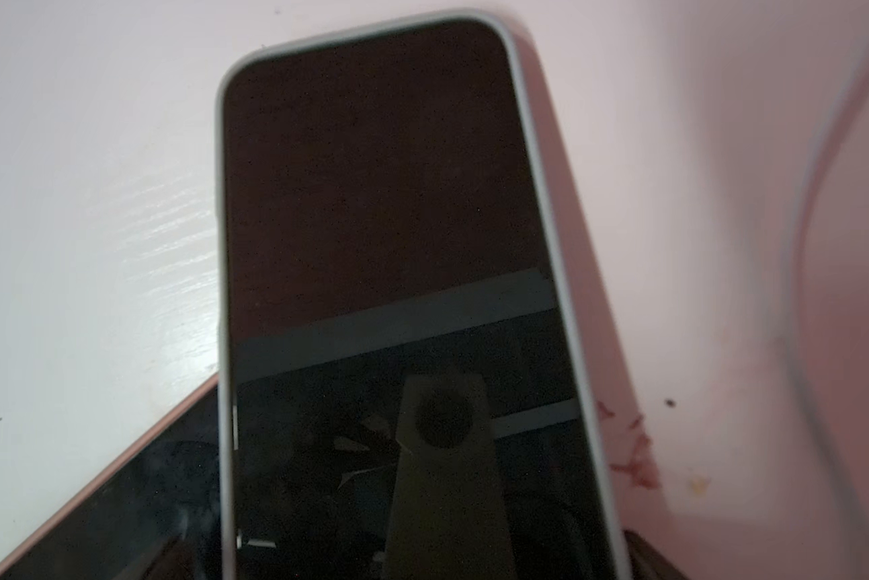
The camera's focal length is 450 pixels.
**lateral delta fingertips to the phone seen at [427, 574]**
Right by 0.7 centimeters

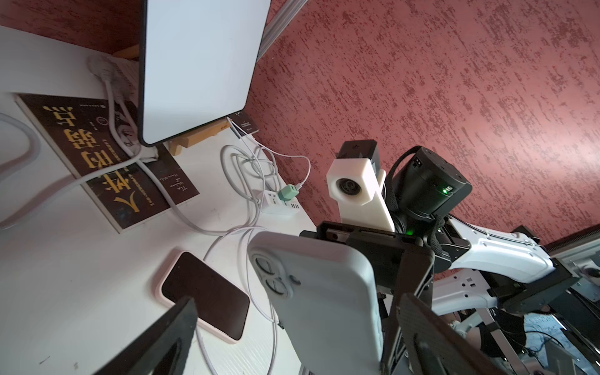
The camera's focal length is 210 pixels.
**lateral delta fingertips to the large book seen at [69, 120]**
Left by 32.6 centimeters

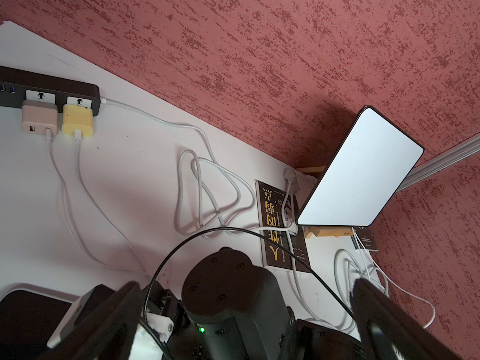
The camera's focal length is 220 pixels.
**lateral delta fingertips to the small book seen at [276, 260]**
Right by 6.6 centimeters

